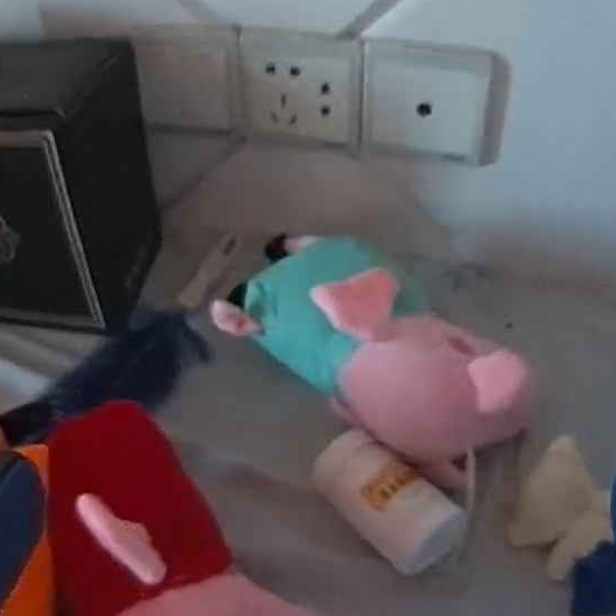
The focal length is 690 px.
- Which direction, right or left, should a viewer glance to move from the red-dressed pig plush over to the white bottle at pixel (x=394, y=499) in this picture?
- Right.
- If the arm must stay on the far side of the red-dressed pig plush from the white bottle at pixel (x=394, y=499), which side of the red-dressed pig plush should it be on, right or left?
- Left.
- Calling sorted(objects, key=lambda o: o.y) on pixel coordinates with y pointing down, which is first, the white bottle at pixel (x=394, y=499) or the teal-dressed pig?
- The teal-dressed pig.
